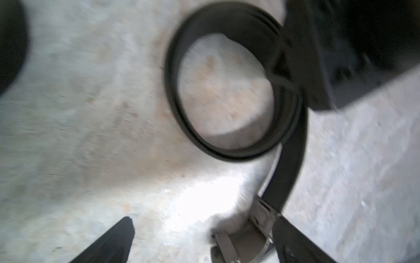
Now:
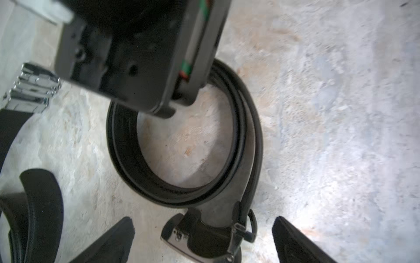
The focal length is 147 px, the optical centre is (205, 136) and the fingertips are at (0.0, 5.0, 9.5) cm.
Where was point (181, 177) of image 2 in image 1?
[215, 131]
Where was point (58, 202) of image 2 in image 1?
[17, 51]
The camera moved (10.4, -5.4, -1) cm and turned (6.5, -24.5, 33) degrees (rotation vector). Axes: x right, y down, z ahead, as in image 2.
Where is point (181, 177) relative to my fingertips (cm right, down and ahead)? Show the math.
Match in image 1: (215, 131)
Lens distortion: small
With the camera's turn undone = (215, 131) rotated by (-6.5, 24.5, -33) degrees = (280, 123)
Shift in x = 280 - 181 = 99 px
Pixels from centre = 280 - 205 = 75 px
Depth = (focal length * move right - pixels from centre * move ahead) / shift = (147 * 10.4 - 75 * (-1)) / 99 = (1528.8 - (-75)) / 99 = 1603.8 / 99 = 16.2 cm
Right of the camera: about -2.7 cm
Down from the camera: about 4.2 cm
Offset = (right, down, depth) - fingertips = (-2.7, 4.2, 16.2) - (0.0, 5.0, 9.5) = (-2.7, -0.8, 6.7) cm
Would the fingertips close on that exact spot? no
